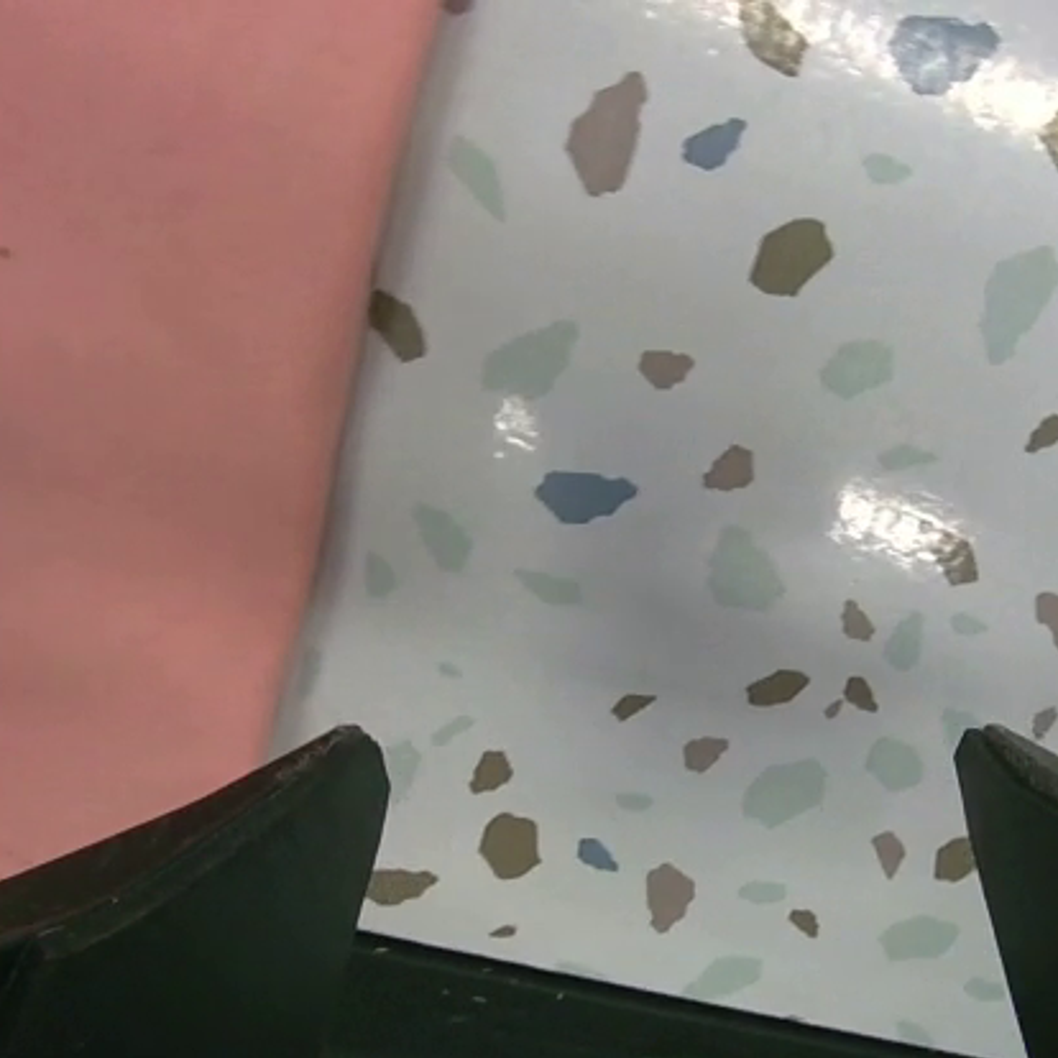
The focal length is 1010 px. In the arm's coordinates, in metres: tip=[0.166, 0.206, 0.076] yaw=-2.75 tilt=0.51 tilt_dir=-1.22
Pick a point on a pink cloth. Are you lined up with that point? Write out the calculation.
Pink cloth: at (113, 205)
Where the gripper would land: (664, 595)
Error right in the image ~ -0.098 m
Error up in the image ~ 0.077 m
Image right, in the arm's axes = (cos(yaw), sin(yaw)) = (cos(-2.75), sin(-2.75)) = (-0.924, -0.382)
Image up, in the arm's axes = (-sin(yaw), cos(yaw)) = (0.382, -0.924)
Move = error right * image right + error up * image up = -0.098 * (-0.924, -0.382) + 0.077 * (0.382, -0.924) = (0.120, -0.034) m
Target = tip + move = (0.166, 0.206) + (0.120, -0.034) = (0.286, 0.172) m
Distance to move = sqrt(0.120**2 + (-0.034)**2) = 0.125 m
Lined up (within 0.02 m)? 0.125 >= 0.02, so no
